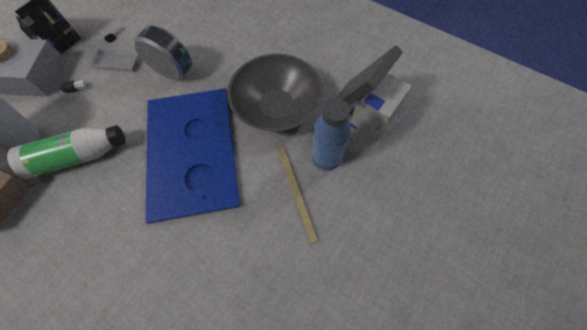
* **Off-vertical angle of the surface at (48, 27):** 0°
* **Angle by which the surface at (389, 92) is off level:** 0°
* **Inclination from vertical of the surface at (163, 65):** 0°
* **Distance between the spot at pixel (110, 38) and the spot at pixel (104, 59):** 0.049 meters
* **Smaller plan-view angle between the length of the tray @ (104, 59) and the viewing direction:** 81°
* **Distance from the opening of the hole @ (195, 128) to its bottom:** 0.005 meters
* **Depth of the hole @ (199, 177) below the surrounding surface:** 0.007 meters
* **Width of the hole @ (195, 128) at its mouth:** 0.037 meters
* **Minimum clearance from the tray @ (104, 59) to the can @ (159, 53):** 0.032 meters
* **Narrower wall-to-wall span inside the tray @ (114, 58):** 0.033 meters
